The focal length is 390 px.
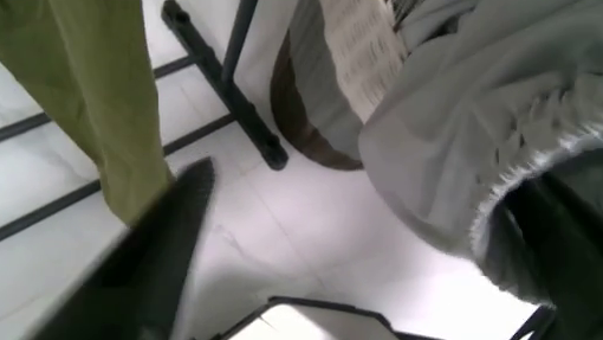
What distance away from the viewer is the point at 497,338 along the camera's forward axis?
806mm

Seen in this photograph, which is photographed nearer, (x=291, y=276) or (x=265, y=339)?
(x=265, y=339)

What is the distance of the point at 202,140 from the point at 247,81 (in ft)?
0.555

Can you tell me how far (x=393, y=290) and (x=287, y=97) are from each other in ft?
1.428

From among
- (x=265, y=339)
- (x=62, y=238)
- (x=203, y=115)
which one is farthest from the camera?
(x=203, y=115)

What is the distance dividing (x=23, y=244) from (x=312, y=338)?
454 millimetres

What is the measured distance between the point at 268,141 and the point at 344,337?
397 millimetres

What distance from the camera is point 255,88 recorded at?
80.8cm

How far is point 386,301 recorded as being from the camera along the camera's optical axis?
29.55 inches

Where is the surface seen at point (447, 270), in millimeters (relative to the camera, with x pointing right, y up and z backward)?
(323, -221, -818)

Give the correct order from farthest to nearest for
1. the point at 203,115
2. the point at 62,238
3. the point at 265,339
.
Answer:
the point at 203,115 → the point at 62,238 → the point at 265,339

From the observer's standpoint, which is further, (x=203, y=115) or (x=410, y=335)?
(x=203, y=115)

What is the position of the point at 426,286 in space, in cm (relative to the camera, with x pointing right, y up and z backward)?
(26.5, -24.5, -78.8)

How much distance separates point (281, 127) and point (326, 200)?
17.3cm

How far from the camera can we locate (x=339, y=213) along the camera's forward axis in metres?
0.778

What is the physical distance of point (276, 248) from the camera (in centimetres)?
71.6

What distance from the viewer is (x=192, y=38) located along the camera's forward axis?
775 mm

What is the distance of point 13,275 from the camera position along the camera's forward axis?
1.869ft

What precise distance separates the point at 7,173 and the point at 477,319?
91.4 centimetres

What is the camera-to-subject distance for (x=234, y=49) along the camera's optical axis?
2.186ft

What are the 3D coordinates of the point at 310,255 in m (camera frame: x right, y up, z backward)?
(0.019, -0.163, -0.732)

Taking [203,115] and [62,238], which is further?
[203,115]

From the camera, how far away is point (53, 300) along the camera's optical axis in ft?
1.895
